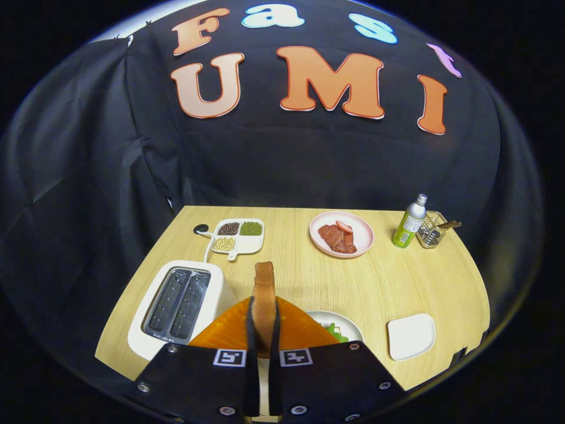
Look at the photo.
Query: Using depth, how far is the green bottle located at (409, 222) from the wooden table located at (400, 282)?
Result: About 19.7 cm apart.
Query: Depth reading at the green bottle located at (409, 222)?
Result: It's about 47.7 cm away.
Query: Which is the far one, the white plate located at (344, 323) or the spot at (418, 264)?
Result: I think the spot at (418, 264).
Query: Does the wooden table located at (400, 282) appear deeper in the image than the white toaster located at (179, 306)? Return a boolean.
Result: True
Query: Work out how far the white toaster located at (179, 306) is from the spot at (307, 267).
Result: Around 34.1 cm.
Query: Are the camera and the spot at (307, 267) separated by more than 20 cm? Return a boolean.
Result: True
